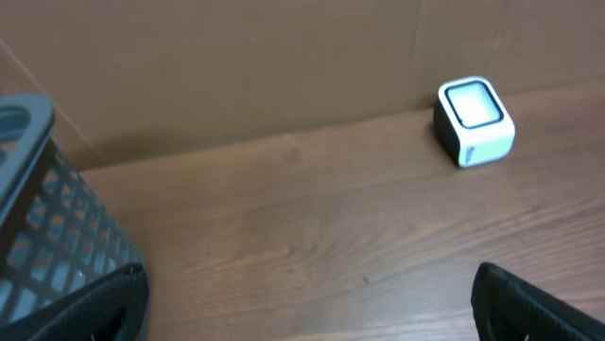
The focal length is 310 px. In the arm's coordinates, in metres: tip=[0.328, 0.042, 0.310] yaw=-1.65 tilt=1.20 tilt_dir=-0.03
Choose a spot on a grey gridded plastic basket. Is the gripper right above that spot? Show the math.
Grey gridded plastic basket: pixel (66, 245)
Where the gripper would land: below the picture
Offset right in the picture ≈ -0.238 m
Offset up in the picture ≈ 0.099 m
Picture right, in the arm's axes = (cos(yaw), sin(yaw)) = (cos(-1.65), sin(-1.65)) = (-0.079, -0.997)
Picture up, in the arm's axes = (-sin(yaw), cos(yaw)) = (0.997, -0.079)
Move = offset right · picture right + offset up · picture up = -0.238 · (-0.079, -0.997) + 0.099 · (0.997, -0.079) = (0.118, 0.229) m
New position = tip + move = (0.328, 0.042) + (0.118, 0.229) = (0.446, 0.271) m
Length of the move = √(0.118² + 0.229²) = 0.258 m
Lined up (within 0.02 m)? 0.258 ≥ 0.02, so no
